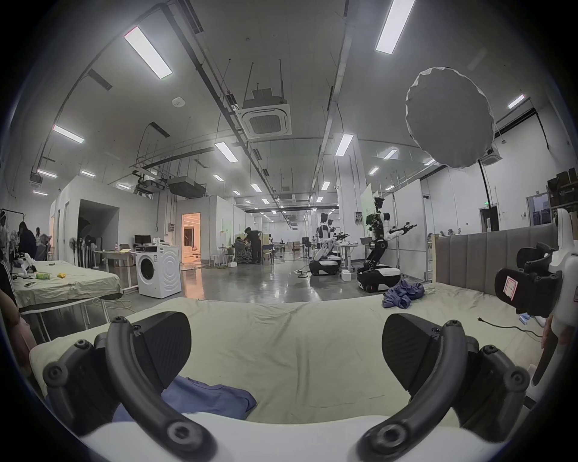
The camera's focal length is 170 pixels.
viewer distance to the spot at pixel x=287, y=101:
4579 millimeters
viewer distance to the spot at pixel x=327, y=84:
3759 millimeters
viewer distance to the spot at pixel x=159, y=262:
2116 millimeters
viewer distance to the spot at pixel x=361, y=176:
6364 millimeters
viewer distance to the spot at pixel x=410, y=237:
2752 millimeters
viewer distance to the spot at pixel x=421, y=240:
2363 millimeters
